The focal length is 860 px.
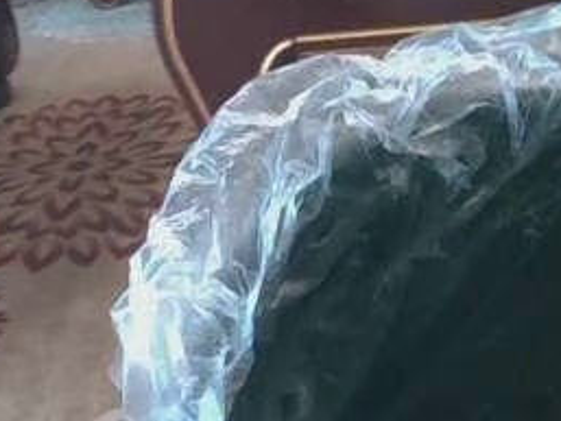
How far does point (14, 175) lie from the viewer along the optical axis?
130.9 centimetres

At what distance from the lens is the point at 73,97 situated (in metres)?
1.583

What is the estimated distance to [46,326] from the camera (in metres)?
0.955

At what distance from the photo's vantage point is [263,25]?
0.773 metres

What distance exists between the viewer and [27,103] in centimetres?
156.5

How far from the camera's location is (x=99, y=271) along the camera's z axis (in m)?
1.054

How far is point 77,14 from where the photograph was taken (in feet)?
6.820

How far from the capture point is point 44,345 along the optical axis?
92.1cm

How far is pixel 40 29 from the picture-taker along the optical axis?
1.990m
